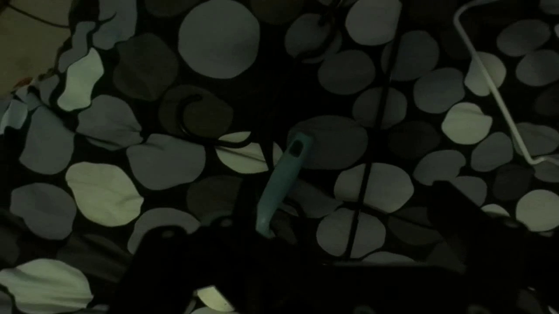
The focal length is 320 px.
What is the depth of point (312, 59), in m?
0.35
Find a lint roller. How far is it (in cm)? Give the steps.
Pixel: (283, 187)
Opposite edges: (270, 178), (291, 187)
Size in the image = √((291 - 270)² + (187 - 178)²) = 23 px
Real size ≈ 2.8 cm
Distance = focal length · real size / size in the image = 320 · 2.8 / 23 = 39.0 cm
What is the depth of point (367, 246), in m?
0.41
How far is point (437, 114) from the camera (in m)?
0.38
